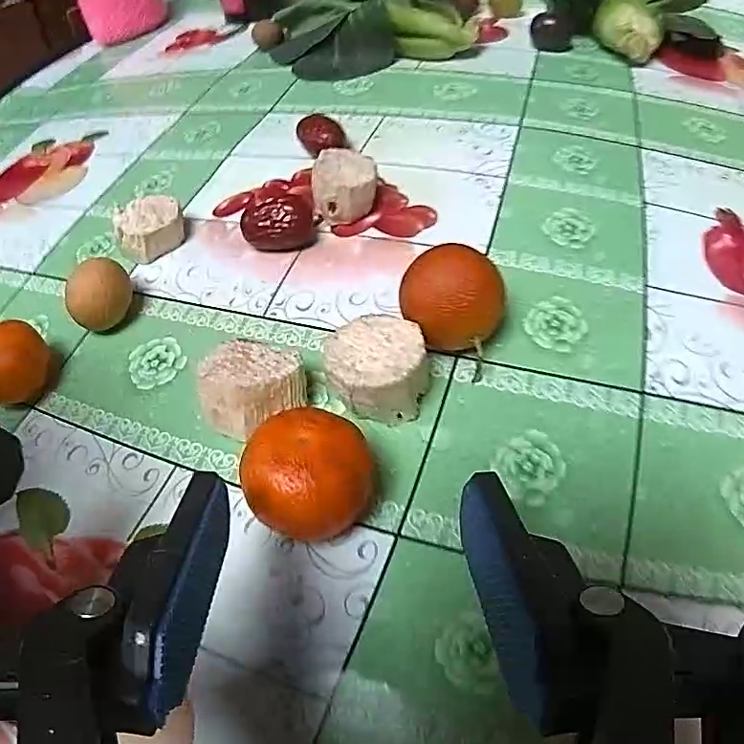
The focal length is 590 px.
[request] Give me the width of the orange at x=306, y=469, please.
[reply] 32 mm
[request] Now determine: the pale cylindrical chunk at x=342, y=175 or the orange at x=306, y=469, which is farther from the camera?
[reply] the pale cylindrical chunk
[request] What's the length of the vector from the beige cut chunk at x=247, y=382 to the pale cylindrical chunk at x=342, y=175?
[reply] 99 mm
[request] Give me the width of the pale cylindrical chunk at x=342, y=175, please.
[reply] 24 mm
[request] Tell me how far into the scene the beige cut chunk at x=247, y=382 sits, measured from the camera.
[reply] 160 mm
